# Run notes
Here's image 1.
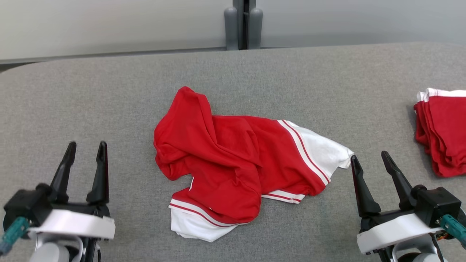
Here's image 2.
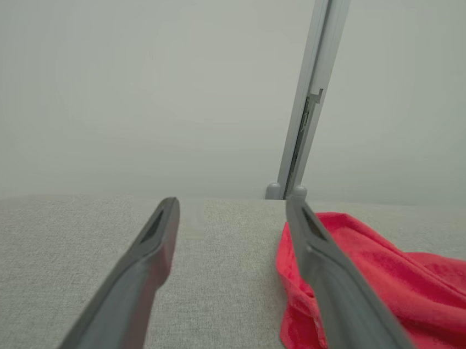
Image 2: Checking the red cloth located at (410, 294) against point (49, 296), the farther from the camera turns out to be point (49, 296).
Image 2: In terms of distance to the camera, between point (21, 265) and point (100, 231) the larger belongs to point (100, 231).
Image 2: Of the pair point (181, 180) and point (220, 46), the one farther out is point (181, 180).
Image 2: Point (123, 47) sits 580 millimeters from the camera.
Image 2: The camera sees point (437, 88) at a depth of 667 millimeters.
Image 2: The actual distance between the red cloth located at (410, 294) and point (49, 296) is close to 290 millimeters.
